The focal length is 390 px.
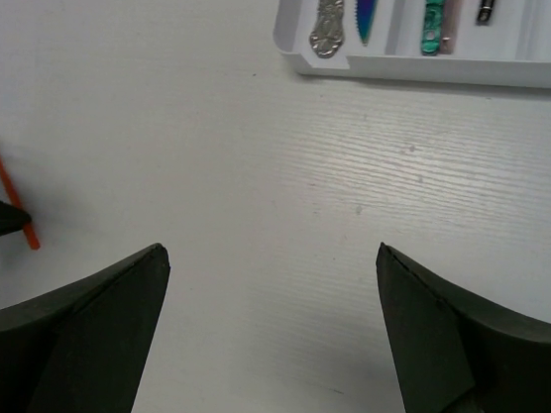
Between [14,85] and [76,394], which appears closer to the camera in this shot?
[76,394]

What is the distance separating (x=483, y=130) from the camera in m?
0.250

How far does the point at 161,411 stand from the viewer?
1.059 feet

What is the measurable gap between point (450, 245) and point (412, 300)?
164mm

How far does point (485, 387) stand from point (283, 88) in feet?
0.892

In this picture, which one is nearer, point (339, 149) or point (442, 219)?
point (442, 219)

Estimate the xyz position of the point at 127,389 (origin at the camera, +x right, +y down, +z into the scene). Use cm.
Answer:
(-4.3, 5.3, 11.3)

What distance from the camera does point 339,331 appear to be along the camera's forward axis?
0.273 meters

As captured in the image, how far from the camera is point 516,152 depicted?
24.1 cm

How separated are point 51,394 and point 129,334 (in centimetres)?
3.7

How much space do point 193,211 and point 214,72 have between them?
0.119 meters

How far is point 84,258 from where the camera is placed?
1.209ft

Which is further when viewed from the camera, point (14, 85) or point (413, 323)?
point (14, 85)

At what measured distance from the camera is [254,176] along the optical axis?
0.309 meters

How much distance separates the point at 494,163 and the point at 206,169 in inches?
8.45

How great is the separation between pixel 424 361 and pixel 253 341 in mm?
218

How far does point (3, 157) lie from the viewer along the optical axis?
1.391ft

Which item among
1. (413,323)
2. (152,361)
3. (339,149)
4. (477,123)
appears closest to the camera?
(413,323)

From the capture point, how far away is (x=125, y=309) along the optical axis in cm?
11.0

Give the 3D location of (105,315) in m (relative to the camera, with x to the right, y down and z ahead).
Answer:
(-0.043, 0.028, 0.099)

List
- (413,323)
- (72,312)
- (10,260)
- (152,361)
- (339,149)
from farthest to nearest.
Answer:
(10,260)
(152,361)
(339,149)
(413,323)
(72,312)

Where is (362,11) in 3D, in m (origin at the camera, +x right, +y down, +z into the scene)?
(0.064, -0.143, 0.282)

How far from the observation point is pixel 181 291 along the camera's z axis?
0.325 meters
